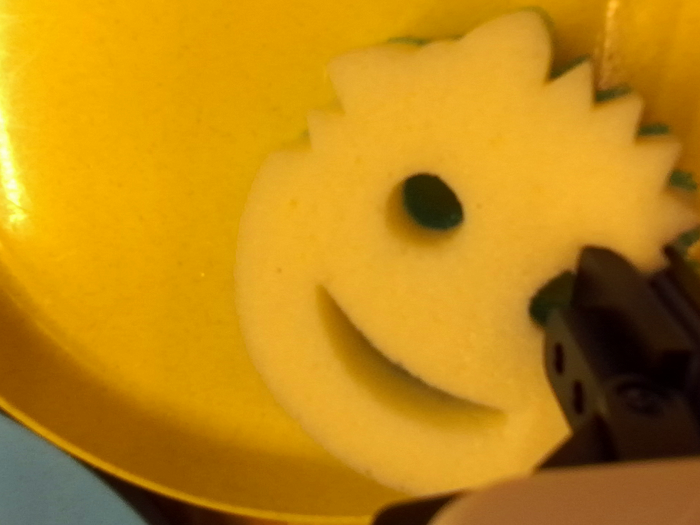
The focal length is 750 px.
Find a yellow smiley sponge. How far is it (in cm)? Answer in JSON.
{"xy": [472, 171], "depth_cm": 14.9}
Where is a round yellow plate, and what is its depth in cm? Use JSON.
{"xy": [51, 86], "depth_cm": 19.0}
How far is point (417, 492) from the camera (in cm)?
17.2
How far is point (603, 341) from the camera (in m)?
0.13
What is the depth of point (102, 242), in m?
0.21
